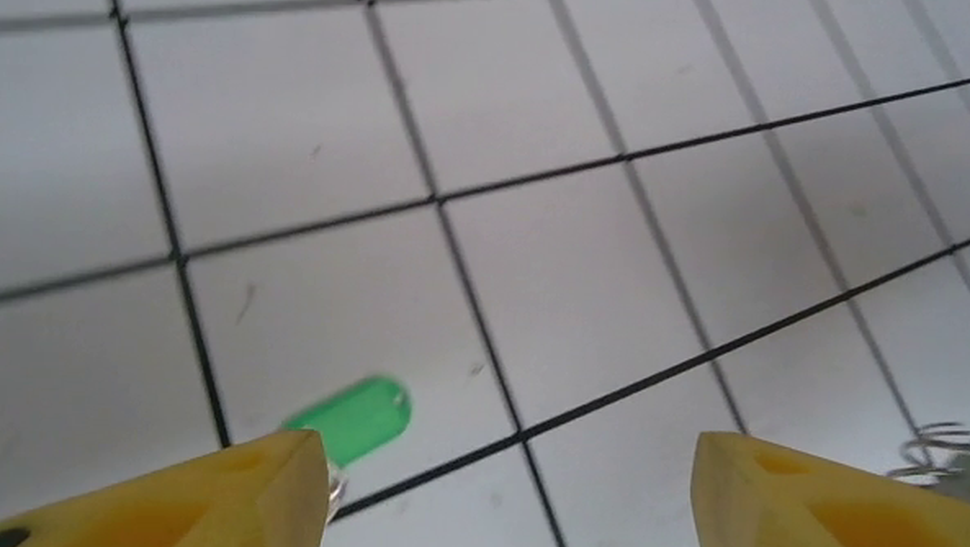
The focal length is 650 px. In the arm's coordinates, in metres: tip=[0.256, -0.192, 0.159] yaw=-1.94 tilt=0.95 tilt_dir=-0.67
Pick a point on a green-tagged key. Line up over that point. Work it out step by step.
Green-tagged key: pixel (360, 418)
Where the gripper would land: (343, 492)
Offset right in the picture ≈ 0.004 m
Offset up in the picture ≈ 0.024 m
Picture right, in the arm's axes = (cos(yaw), sin(yaw)) = (cos(-1.94), sin(-1.94)) = (-0.361, -0.933)
Picture up, in the arm's axes = (-sin(yaw), cos(yaw)) = (0.933, -0.361)
Move = offset right * picture right + offset up * picture up = 0.004 * (-0.361, -0.933) + 0.024 * (0.933, -0.361) = (0.021, -0.012) m
Target = tip + move = (0.256, -0.192) + (0.021, -0.012) = (0.277, -0.204) m
Length of the move = sqrt(0.021^2 + (-0.012)^2) = 0.024 m
Lined up to begin with (within 0.02 m)? 0.024 >= 0.02, so no
